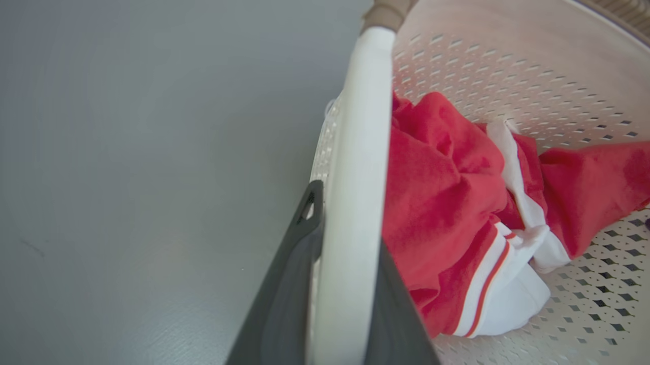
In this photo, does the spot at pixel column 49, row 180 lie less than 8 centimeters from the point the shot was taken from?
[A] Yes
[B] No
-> B
